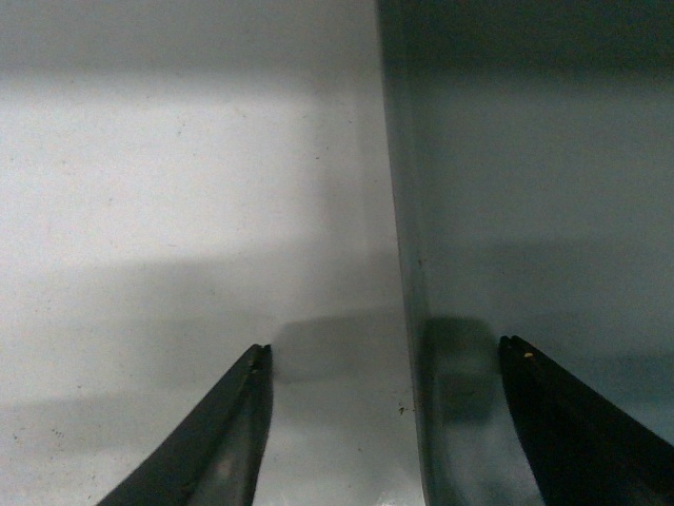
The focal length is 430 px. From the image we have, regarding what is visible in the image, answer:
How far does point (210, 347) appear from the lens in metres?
0.11

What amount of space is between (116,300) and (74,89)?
0.06 metres

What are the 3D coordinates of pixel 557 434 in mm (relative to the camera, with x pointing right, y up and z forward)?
(39, -32, 79)

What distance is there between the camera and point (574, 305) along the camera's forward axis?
110mm

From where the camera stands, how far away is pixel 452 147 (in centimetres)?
11.2

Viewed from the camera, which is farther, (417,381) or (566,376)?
(417,381)

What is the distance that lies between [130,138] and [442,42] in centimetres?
9.1

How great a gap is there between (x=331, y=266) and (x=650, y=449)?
0.239ft

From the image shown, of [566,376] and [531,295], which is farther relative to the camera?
[531,295]

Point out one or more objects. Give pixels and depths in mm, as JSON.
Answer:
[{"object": "shelf", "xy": [191, 191], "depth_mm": 113}]

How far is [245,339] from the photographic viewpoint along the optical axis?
10.5 centimetres

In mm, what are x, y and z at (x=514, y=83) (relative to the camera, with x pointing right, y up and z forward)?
(46, 49, 116)

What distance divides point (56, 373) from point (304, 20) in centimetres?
11.4

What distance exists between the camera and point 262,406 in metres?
0.09

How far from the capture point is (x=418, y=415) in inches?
4.07

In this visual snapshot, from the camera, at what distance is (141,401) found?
10.4 cm

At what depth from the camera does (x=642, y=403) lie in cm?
10.6
